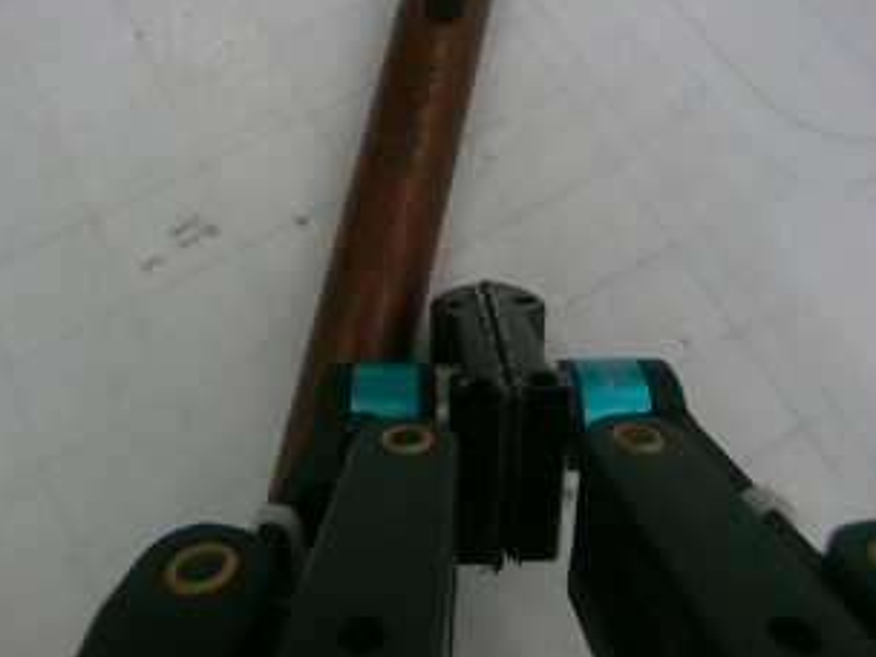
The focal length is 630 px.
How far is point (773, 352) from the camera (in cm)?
11.2
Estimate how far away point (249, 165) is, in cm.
12.3
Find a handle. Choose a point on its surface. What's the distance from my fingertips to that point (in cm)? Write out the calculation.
Where the fingertips would meet: at (467, 352), depth ~ 11.2 cm
Handle: at (399, 188), depth ~ 9.1 cm
Forward = object depth - fingertip depth = 9.1 - 11.2 = -2.1 cm
Right of the fingertips ~ -1.1 cm
Down from the fingertips ~ -2.5 cm
Total distance = sqrt(forward**2 + right**2 + down**2) = sqrt((-2.1)**2 + (-1.1)**2 + (-2.5)**2) = 3.4 cm
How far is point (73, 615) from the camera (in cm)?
10.1
